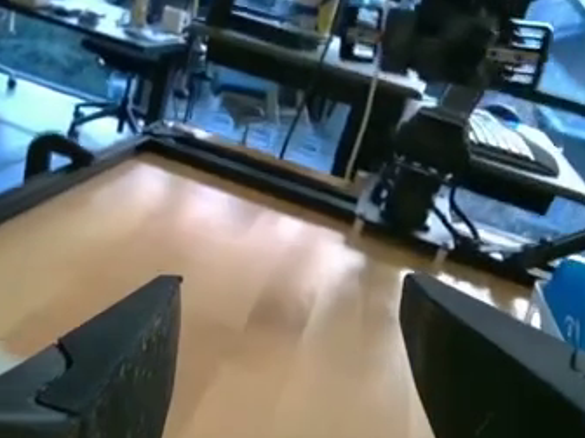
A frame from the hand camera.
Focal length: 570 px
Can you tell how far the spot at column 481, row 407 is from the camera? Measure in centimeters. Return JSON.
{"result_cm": 8.0}
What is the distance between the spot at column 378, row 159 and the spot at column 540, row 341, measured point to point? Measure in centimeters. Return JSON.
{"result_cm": 97.2}
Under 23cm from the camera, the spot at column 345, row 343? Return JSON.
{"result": false}
